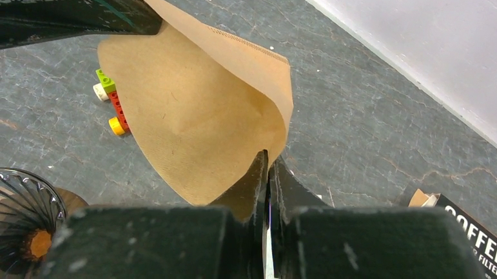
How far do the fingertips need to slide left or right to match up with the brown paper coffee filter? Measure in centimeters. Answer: 3.6 centimeters left, more or less.
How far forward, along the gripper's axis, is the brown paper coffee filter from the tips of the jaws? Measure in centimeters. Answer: About 3.2 centimeters along the axis.
